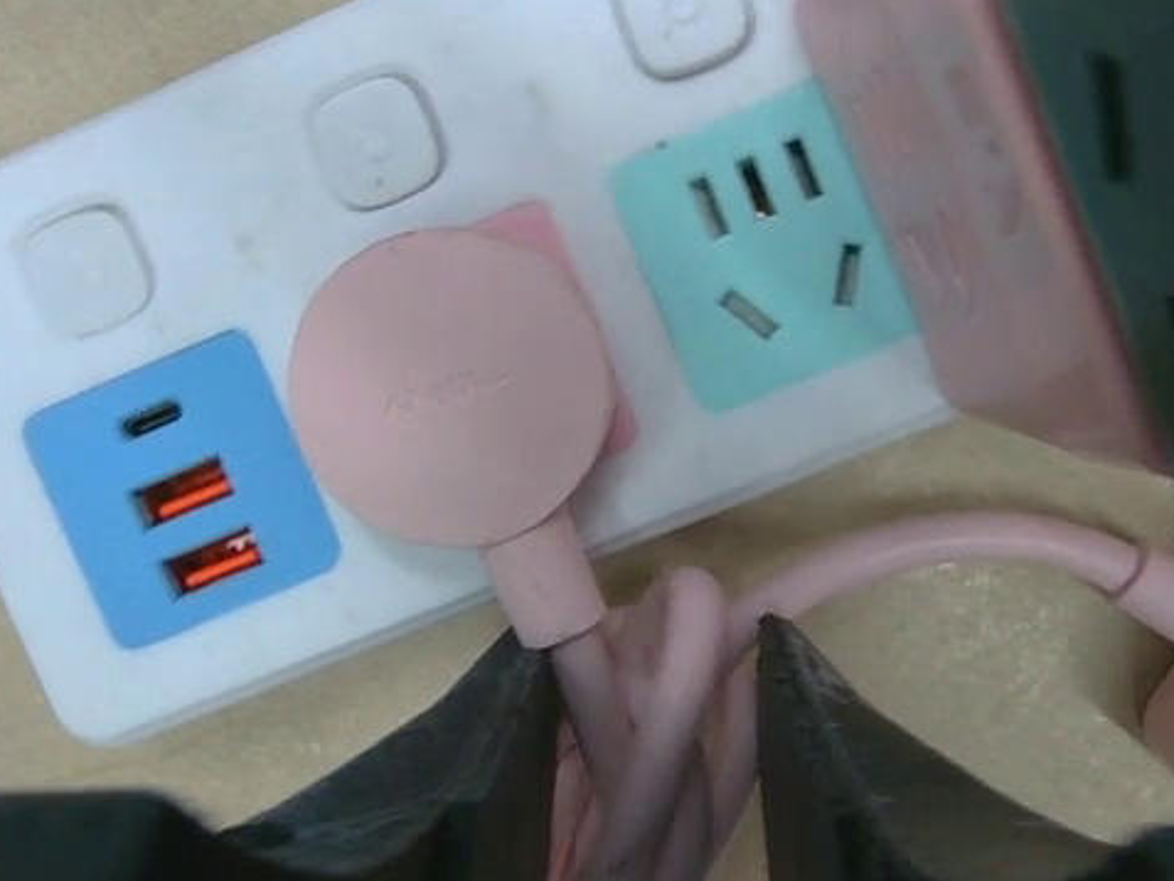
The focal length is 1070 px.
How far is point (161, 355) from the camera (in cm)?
13.8
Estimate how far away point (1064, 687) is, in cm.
16.6
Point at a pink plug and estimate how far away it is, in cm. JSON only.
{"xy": [449, 380], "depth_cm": 11.9}
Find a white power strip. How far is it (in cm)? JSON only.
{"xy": [461, 102], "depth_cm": 13.3}
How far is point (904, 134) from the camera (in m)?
0.10
